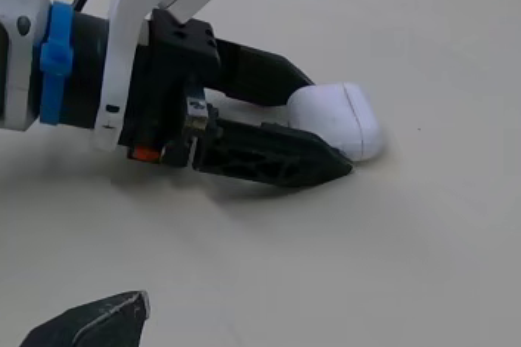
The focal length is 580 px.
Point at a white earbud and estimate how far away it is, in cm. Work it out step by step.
Location: (334, 112)
Opposite edges: (297, 90), (385, 140)
Span in pixels = sqrt((385 - 297)^2 + (140 - 90)^2) = 101 px
Physical span: about 5.3 cm
Depth = focal length * physical span / span in pixels = 580 * 5.3 / 101 = 30.4 cm
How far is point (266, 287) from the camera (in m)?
0.24
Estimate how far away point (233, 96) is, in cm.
30.5
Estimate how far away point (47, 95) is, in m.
0.23
